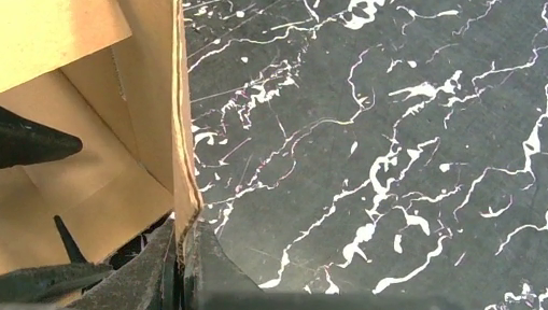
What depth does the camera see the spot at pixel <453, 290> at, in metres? The depth is 0.273 metres.
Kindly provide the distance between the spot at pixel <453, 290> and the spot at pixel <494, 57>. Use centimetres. Roughly 19.8 centimetres.
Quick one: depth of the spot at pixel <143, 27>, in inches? Depth: 5.8 inches.
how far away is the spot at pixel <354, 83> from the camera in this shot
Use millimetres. I'd say 349 millimetres.
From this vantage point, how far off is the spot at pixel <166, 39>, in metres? It's roughly 0.144 metres from the lens.
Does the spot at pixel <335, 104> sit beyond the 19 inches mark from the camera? Nope
